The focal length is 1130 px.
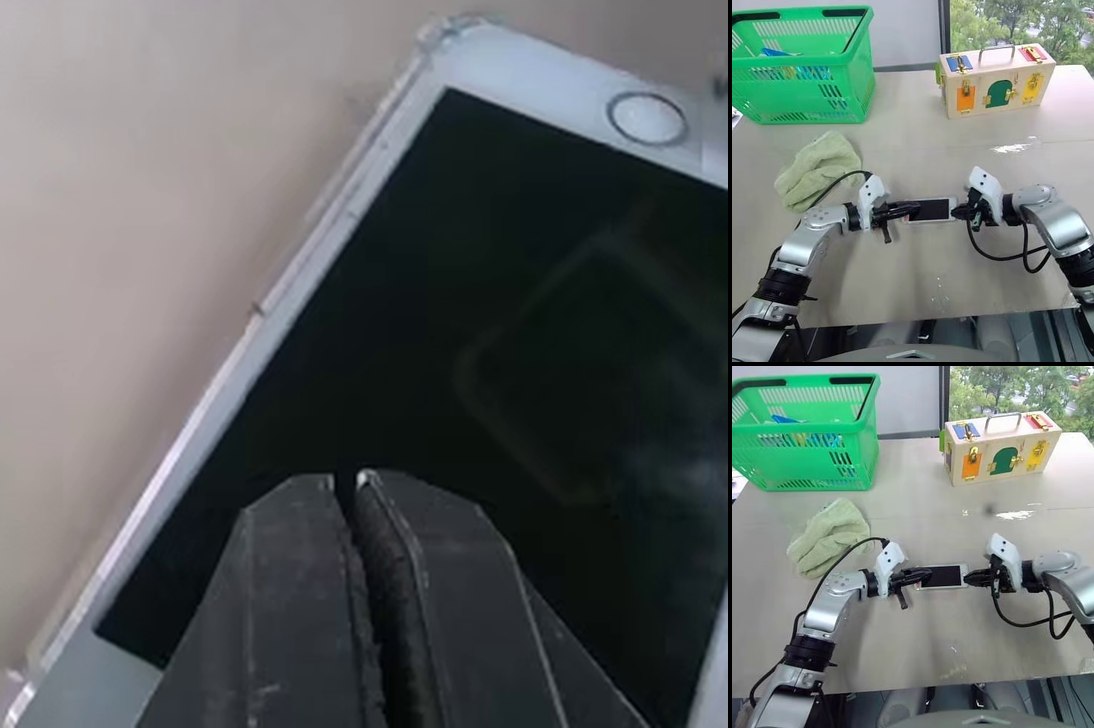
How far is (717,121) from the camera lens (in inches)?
6.33

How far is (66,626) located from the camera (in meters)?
0.108

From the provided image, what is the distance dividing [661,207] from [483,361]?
36 millimetres

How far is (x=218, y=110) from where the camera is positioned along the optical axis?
16.8 centimetres

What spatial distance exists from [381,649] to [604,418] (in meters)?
0.069

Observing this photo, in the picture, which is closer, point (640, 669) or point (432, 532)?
point (432, 532)

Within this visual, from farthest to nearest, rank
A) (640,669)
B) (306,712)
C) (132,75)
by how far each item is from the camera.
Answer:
1. (132,75)
2. (640,669)
3. (306,712)

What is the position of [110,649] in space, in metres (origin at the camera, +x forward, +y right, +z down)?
(0.105, -0.024, 0.028)

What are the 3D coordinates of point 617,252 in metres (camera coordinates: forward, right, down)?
(0.146, 0.031, -0.014)

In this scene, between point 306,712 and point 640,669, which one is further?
point 640,669

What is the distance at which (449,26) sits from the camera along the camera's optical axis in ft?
0.547

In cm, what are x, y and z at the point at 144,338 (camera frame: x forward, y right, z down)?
(13.7, -2.7, -0.3)

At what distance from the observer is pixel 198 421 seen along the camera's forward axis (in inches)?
4.96

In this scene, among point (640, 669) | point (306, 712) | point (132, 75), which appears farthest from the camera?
point (132, 75)

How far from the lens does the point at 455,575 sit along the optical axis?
0.240 ft

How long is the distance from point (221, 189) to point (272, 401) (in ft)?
0.138

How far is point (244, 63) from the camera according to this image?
176mm

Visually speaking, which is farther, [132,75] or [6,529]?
[132,75]

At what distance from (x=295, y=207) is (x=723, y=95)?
6.2 cm

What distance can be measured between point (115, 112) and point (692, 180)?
0.264 ft

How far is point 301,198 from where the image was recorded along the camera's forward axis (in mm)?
157

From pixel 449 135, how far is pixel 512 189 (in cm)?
1.2

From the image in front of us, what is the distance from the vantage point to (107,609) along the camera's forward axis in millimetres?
109
